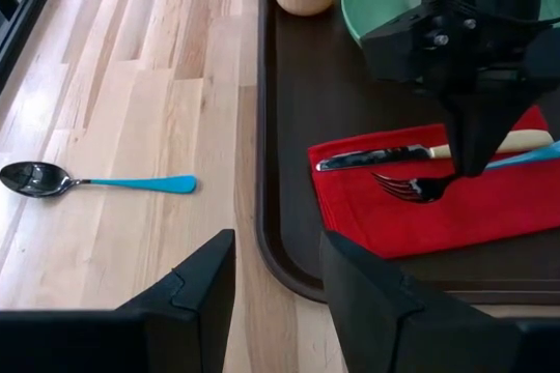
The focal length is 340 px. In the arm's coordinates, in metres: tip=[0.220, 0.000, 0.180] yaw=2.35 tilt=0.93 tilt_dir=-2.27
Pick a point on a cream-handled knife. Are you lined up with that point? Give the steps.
Cream-handled knife: at (525, 140)
Spot straight below the gripper: (294, 340)
Offset right in the picture ≈ 0.222 m
Offset up in the picture ≈ 0.161 m
Picture right, in the arm's axes = (cos(yaw), sin(yaw)) = (cos(2.35), sin(2.35)) = (-0.703, 0.711)
Picture up, in the arm's axes = (-sin(yaw), cos(yaw)) = (-0.711, -0.703)
Move = offset right × picture right + offset up × picture up = 0.222 × (-0.703, 0.711) + 0.161 × (-0.711, -0.703) = (-0.271, 0.045) m
New position = tip + move = (0.220, 0.000) + (-0.271, 0.045) = (-0.051, 0.045) m
Distance to move = √((-0.271)² + 0.045²) = 0.275 m
Lined up (within 0.02 m)? 0.275 ≥ 0.02, so no
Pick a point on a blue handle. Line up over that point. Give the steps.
Blue handle: at (177, 184)
Spot straight below the gripper: (294, 340)
Offset right in the picture ≈ -0.106 m
Offset up in the picture ≈ 0.144 m
Picture right, in the arm's axes = (cos(yaw), sin(yaw)) = (cos(2.35), sin(2.35)) = (-0.703, 0.711)
Picture up, in the arm's axes = (-sin(yaw), cos(yaw)) = (-0.711, -0.703)
Move = offset right × picture right + offset up × picture up = -0.106 × (-0.703, 0.711) + 0.144 × (-0.711, -0.703) = (-0.028, -0.177) m
New position = tip + move = (0.220, 0.000) + (-0.028, -0.177) = (0.192, -0.177) m
Distance to move = √((-0.028)² + (-0.177)²) = 0.179 m
Already lined up (within 0.02 m)? 0.179 ≥ 0.02, so no
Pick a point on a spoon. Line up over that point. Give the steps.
Spoon: at (36, 179)
Spot straight below the gripper: (294, 340)
Offset right in the picture ≈ -0.250 m
Offset up in the picture ≈ 0.150 m
Picture right, in the arm's axes = (cos(yaw), sin(yaw)) = (cos(2.35), sin(2.35)) = (-0.703, 0.711)
Picture up, in the arm's axes = (-sin(yaw), cos(yaw)) = (-0.711, -0.703)
Move = offset right × picture right + offset up × picture up = -0.250 × (-0.703, 0.711) + 0.150 × (-0.711, -0.703) = (0.069, -0.283) m
New position = tip + move = (0.220, 0.000) + (0.069, -0.283) = (0.289, -0.283) m
Distance to move = √(0.069² + (-0.283)²) = 0.291 m
Already lined up (within 0.02 m)? 0.291 ≥ 0.02, so no
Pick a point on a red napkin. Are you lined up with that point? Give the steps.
Red napkin: at (518, 201)
Spot straight below the gripper: (294, 340)
Offset right in the picture ≈ 0.197 m
Offset up in the picture ≈ 0.103 m
Picture right, in the arm's axes = (cos(yaw), sin(yaw)) = (cos(2.35), sin(2.35)) = (-0.703, 0.711)
Picture up, in the arm's axes = (-sin(yaw), cos(yaw)) = (-0.711, -0.703)
Move = offset right × picture right + offset up × picture up = 0.197 × (-0.703, 0.711) + 0.103 × (-0.711, -0.703) = (-0.212, 0.068) m
New position = tip + move = (0.220, 0.000) + (-0.212, 0.068) = (0.008, 0.068) m
Distance to move = √((-0.212)² + 0.068²) = 0.223 m
Lined up (within 0.02 m)? 0.223 ≥ 0.02, so no
